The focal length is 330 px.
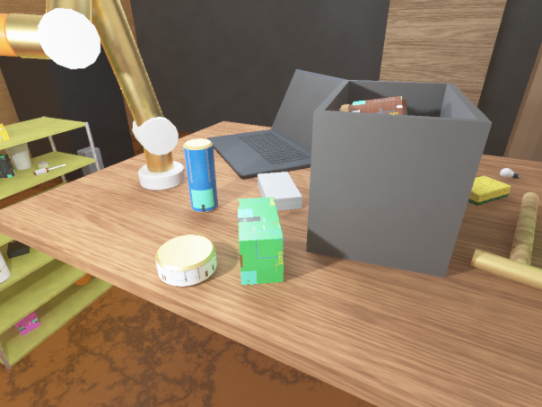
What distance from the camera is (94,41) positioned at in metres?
0.480

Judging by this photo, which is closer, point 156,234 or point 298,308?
point 298,308

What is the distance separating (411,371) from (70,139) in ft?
9.074

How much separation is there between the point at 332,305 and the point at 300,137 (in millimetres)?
625

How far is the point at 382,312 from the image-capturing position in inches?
16.50

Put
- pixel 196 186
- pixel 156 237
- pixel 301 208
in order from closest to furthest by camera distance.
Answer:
pixel 156 237
pixel 196 186
pixel 301 208

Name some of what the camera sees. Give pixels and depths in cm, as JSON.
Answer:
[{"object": "sponge", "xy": [487, 190], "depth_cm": 66.6}, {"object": "hammer", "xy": [520, 252], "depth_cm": 48.7}, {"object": "laptop", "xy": [284, 134], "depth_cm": 104.6}, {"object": "can", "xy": [201, 175], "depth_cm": 60.2}]

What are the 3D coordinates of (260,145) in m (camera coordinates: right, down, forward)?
(-0.030, -0.170, 0.971)

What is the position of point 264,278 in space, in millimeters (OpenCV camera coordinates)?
(-9, 103, 461)

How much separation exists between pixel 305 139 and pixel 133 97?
470 mm

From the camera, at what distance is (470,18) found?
2.273 meters

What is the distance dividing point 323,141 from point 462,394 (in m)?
0.313

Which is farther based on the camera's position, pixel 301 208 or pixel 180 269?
pixel 301 208

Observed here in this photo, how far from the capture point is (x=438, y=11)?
2.335 m

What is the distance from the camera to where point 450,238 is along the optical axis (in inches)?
17.61

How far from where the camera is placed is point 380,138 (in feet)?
1.370

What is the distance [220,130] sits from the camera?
1.158 meters

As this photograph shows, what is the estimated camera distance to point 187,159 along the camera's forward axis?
0.593 m
